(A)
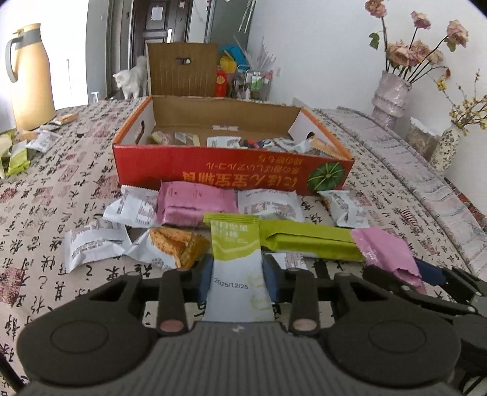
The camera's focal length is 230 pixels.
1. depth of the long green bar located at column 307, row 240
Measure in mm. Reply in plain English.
It's 222 millimeters away.
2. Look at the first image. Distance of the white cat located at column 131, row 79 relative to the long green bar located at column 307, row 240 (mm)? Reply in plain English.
About 3032 millimeters.
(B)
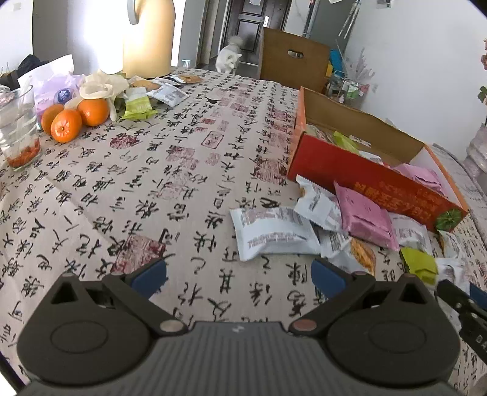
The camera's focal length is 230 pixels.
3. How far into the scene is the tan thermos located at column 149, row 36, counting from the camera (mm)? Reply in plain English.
414 millimeters from the camera.
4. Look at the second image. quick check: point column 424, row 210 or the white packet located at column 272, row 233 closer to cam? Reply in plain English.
The closer one is the white packet located at column 272, row 233.
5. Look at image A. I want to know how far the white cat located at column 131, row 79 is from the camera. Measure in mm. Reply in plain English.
2353 millimeters.
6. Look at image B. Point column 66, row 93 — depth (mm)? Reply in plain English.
It's 289 millimeters away.
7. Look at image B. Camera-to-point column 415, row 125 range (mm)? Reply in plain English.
Point column 415, row 125 sits about 1025 millimeters away.
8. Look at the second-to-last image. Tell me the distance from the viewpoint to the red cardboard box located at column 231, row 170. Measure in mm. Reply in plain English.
282 millimeters, roughly.
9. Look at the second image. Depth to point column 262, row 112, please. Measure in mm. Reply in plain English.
424 millimeters.
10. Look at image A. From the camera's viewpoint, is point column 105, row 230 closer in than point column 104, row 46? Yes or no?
yes
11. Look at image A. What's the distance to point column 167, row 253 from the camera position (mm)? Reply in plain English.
192 millimeters.
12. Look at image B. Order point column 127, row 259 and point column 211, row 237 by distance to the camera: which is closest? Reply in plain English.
Point column 127, row 259 is the nearer one.
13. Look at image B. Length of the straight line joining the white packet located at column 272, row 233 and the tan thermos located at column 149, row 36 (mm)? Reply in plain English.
That's roughly 545 millimeters.
